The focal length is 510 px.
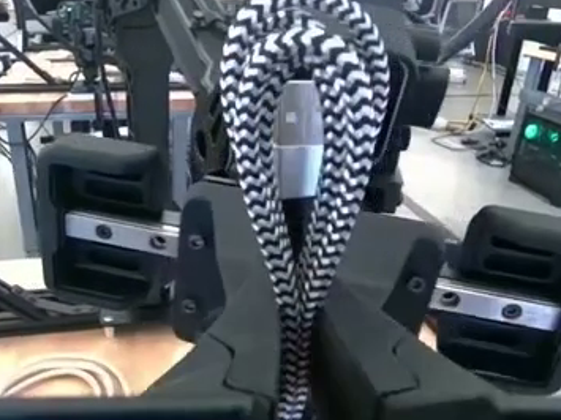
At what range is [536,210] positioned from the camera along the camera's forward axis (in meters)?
3.192

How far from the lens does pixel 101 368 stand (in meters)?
0.574

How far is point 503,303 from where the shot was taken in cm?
17.3

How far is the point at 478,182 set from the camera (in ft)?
11.651

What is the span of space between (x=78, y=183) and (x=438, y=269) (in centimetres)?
12.7

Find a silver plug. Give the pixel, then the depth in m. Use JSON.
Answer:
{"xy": [294, 144], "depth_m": 0.086}

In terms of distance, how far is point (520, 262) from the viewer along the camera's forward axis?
0.582ft

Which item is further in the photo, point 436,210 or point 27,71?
point 436,210

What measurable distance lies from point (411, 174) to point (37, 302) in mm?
3275

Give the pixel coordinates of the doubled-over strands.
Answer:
(286, 302)

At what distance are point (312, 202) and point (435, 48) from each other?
11.4 cm

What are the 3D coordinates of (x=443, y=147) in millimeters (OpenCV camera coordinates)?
(1294, -501, 4201)

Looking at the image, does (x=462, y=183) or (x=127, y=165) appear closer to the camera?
(x=127, y=165)

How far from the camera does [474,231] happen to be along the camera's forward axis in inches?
6.88

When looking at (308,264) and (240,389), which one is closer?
(240,389)

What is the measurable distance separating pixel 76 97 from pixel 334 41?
1.844m

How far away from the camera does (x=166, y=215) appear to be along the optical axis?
0.626ft

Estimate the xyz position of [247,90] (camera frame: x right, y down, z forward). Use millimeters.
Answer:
(-5, -18, 78)

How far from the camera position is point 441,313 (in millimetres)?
186
